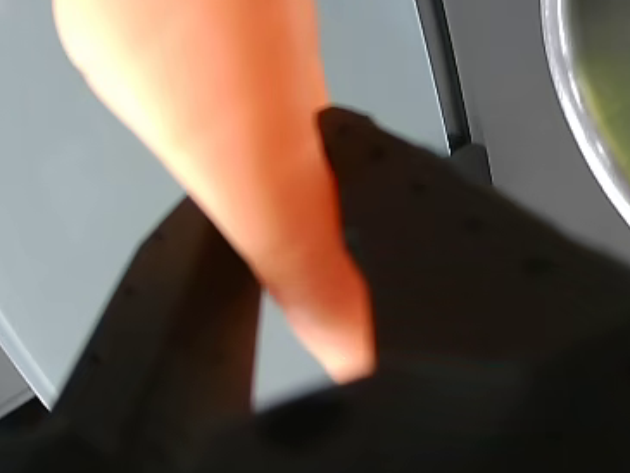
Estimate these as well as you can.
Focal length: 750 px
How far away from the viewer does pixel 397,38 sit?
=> Approx. 526 millimeters.
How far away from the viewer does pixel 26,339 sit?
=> Approx. 516 millimeters.
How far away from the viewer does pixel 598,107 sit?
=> Approx. 316 millimeters.
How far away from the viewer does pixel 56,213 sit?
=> Approx. 484 millimeters.
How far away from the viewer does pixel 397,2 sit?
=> Approx. 515 millimeters.
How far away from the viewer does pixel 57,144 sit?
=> Approx. 465 millimeters.
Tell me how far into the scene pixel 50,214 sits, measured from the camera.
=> Approx. 484 millimeters.
